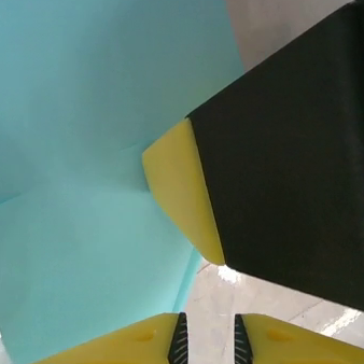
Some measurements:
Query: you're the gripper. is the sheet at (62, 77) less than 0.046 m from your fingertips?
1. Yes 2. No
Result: 2.
